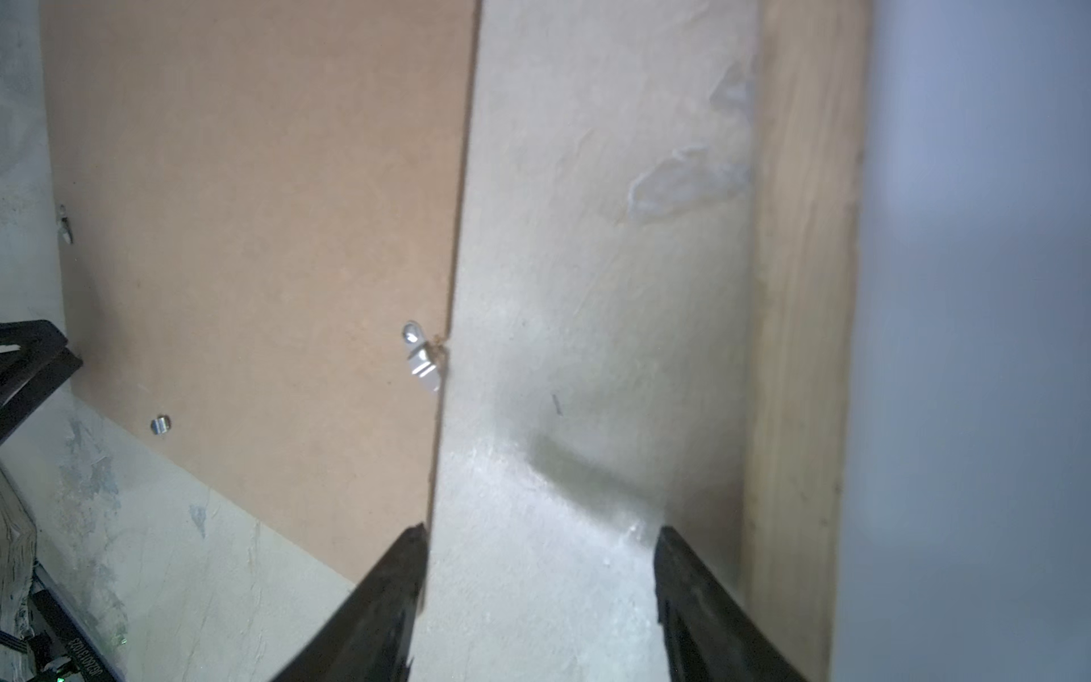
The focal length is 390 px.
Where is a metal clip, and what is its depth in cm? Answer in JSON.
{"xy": [426, 351], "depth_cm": 12.9}
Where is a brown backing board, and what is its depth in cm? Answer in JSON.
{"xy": [259, 129], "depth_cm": 15.1}
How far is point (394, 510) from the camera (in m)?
0.143
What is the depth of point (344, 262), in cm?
13.9
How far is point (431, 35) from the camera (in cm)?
11.5
